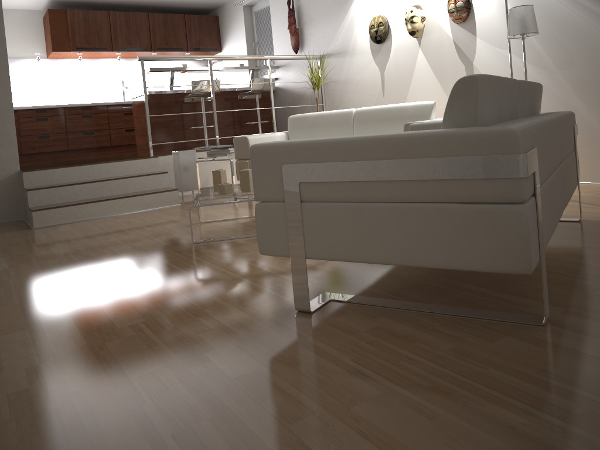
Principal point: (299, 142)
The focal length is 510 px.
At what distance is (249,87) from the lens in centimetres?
739

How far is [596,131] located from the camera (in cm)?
377

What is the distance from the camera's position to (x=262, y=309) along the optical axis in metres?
1.79

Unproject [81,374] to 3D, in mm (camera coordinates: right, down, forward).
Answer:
(-602, 637, 1414)

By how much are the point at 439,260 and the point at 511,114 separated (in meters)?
0.83

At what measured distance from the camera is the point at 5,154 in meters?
4.63

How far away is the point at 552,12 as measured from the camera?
13.0 feet

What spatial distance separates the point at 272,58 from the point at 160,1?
10.0ft

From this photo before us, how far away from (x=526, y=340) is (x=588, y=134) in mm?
2951

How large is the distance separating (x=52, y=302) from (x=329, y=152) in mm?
1349

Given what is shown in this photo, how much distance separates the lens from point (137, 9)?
858 centimetres

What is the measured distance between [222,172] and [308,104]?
146 inches

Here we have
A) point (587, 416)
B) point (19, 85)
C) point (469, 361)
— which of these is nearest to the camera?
point (587, 416)

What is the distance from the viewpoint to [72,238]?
351cm

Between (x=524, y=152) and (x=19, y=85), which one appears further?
(x=19, y=85)

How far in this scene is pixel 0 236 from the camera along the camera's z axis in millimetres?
3857

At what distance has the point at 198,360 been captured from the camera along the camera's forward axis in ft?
4.71

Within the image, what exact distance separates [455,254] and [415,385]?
1.25 feet

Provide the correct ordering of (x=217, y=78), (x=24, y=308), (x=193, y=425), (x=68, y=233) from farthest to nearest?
(x=217, y=78), (x=68, y=233), (x=24, y=308), (x=193, y=425)

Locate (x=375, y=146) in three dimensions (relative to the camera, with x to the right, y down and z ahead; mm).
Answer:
(227, 12, 1536)

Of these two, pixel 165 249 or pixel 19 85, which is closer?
pixel 165 249

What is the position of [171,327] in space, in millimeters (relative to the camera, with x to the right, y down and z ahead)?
(-427, 612, 1703)

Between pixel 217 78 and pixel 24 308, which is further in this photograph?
pixel 217 78
